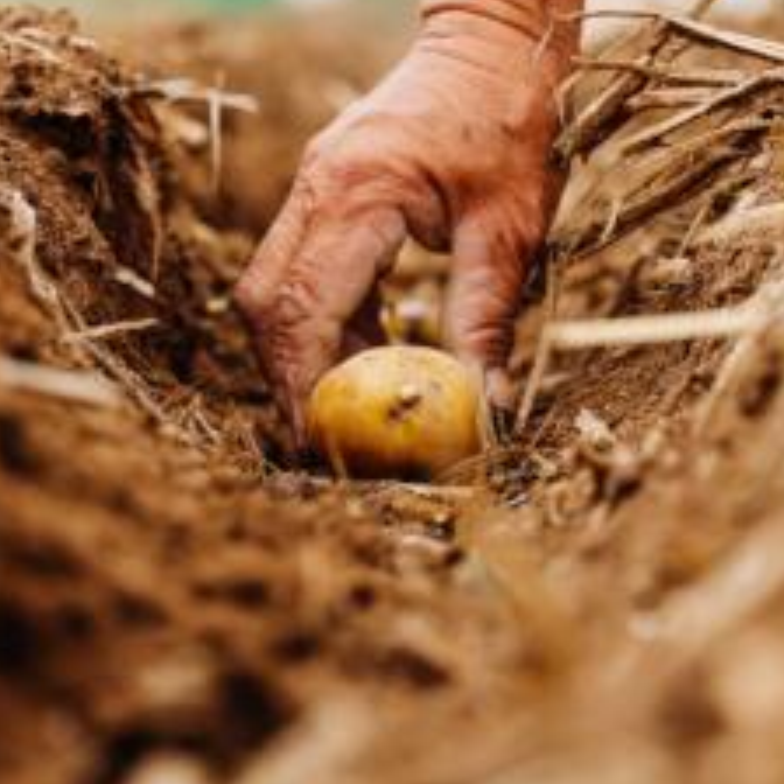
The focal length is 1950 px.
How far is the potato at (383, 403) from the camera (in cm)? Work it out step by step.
Endpoints: (304, 415), (483, 416)
True span ≈ 21.6 cm
Span in pixels = √((483 - 304)² + (416 - 415)²) = 179 px
Depth = focal length · true span / span in pixels = 1950 · 21.6 / 179 = 235.3 cm
